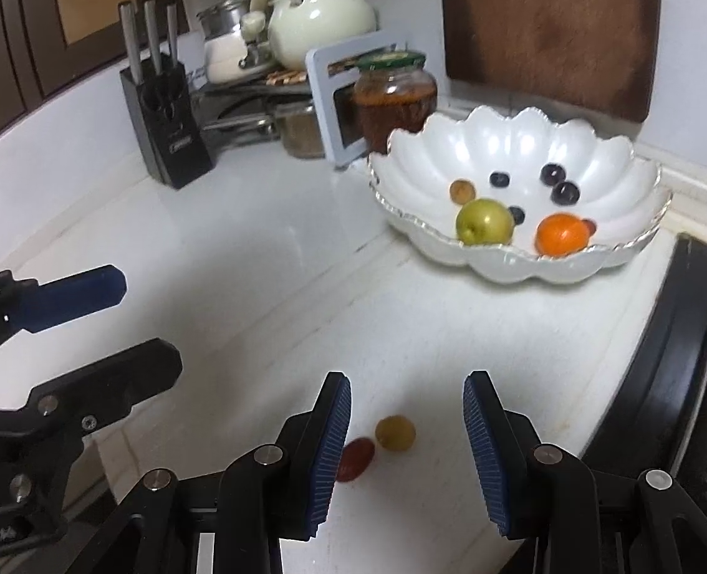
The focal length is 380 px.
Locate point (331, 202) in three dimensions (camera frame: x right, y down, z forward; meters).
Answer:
(-0.026, -0.098, 0.446)

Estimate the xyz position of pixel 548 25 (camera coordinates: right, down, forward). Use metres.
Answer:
(0.197, -0.281, 0.301)

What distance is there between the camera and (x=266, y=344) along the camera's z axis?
0.30 m

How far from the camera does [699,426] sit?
136 mm

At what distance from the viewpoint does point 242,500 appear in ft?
0.22

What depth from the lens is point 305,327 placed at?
306 mm

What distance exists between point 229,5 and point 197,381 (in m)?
0.58

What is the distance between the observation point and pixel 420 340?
0.898 ft

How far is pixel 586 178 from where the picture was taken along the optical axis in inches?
13.93

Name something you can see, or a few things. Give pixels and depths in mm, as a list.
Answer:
- scalloped bowl (620, 174): 318 mm

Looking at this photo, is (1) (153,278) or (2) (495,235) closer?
(2) (495,235)

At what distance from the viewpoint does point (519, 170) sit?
398 mm

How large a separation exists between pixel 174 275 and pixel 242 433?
230 mm

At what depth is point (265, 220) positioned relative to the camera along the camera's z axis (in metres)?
0.45

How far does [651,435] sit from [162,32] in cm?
99.3

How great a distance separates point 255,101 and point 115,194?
1.160 ft

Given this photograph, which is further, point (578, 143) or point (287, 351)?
point (578, 143)

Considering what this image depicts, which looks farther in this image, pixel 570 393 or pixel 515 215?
pixel 515 215
